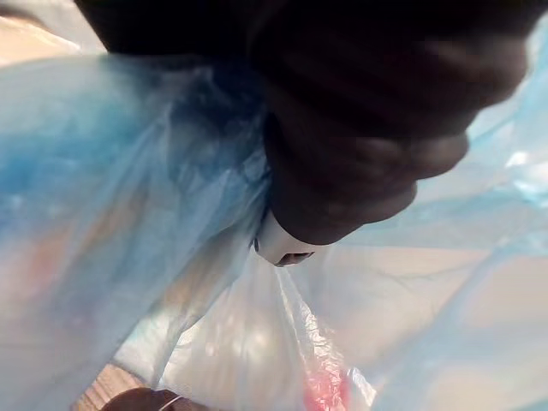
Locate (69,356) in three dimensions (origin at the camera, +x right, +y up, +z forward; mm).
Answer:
(-62, -42, 76)

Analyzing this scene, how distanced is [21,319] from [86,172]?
0.040 m

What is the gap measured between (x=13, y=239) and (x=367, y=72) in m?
0.097

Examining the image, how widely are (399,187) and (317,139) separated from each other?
2.5 cm

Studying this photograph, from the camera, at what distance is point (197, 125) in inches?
2.84

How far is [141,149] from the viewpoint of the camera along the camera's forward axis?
0.233 ft

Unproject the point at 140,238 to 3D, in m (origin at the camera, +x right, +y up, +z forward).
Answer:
(-0.041, -0.007, 0.077)

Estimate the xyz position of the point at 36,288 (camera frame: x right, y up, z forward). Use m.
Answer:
(-0.061, -0.019, 0.065)

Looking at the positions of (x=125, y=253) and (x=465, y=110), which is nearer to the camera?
(x=465, y=110)

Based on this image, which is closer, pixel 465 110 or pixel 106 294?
pixel 465 110

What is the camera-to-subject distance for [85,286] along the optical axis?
72mm

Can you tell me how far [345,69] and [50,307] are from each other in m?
0.101

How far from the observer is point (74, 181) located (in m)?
0.065

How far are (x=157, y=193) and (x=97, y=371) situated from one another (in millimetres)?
65

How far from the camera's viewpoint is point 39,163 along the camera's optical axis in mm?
62

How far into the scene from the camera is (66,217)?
0.216 feet

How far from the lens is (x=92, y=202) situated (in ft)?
0.221

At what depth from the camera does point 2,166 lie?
59mm

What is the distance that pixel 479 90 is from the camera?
0.052 m

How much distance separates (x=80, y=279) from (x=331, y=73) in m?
0.090
